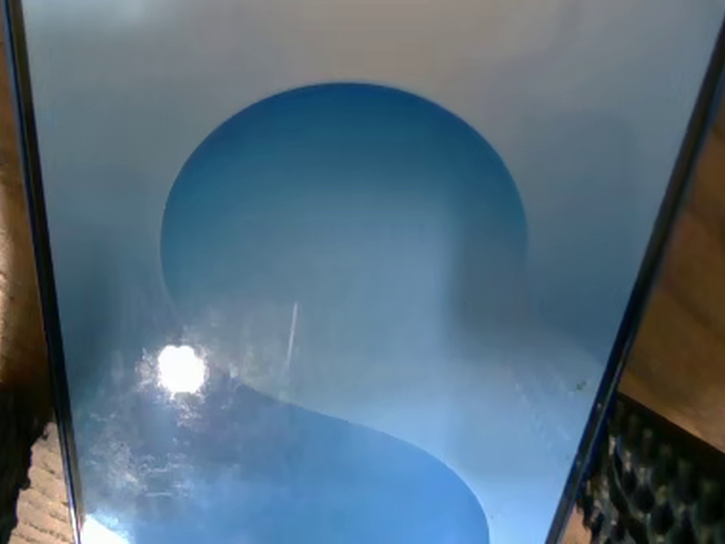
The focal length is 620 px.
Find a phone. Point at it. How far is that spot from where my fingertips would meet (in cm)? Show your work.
Where the fingertips would meet: at (301, 421), depth ~ 9.5 cm
Phone: at (372, 59), depth ~ 6.7 cm
Ahead = object depth - fingertip depth = 6.7 - 9.5 = -2.8 cm
Right of the fingertips ~ 0.8 cm
Down from the fingertips ~ -4.9 cm
Distance = sqrt(ahead**2 + right**2 + down**2) = sqrt((-2.8)**2 + 0.8**2 + (-4.9)**2) = 5.7 cm
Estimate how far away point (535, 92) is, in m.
0.069
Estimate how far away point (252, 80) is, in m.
0.068
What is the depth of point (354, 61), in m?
0.067
